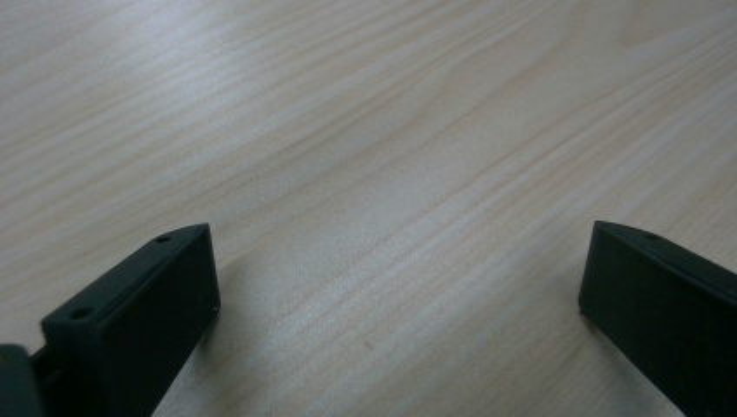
Along the camera's viewing axis, the surface at (242,244) is 10.9 centimeters out.
Along the camera's viewing axis, the surface at (364,324) is 10.0 centimeters out.
Along the camera's viewing axis, the surface at (33,124) is 12.7 centimeters out.
Along the camera's viewing axis, the surface at (37,344) is 9.3 centimeters out.
Along the camera's viewing axis, the surface at (494,150) is 12.5 centimeters out.
Along the camera's viewing axis, the surface at (484,155) is 12.4 centimeters out.
From the viewpoint of this photo, the surface at (270,372) is 9.5 centimeters away.
The distance of the surface at (494,150) from the surface at (37,344) is about 13.8 centimeters.
